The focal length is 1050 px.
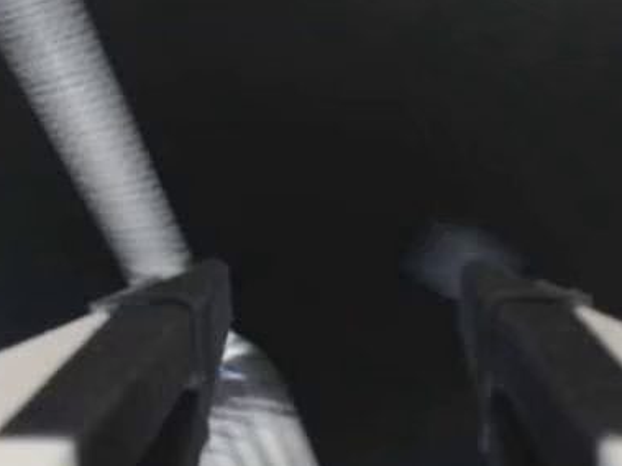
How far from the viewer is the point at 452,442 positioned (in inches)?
11.02

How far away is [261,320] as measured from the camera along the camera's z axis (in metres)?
0.274

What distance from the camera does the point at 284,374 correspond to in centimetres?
27.6

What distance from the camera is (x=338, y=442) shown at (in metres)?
0.278

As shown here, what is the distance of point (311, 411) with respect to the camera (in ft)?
0.908
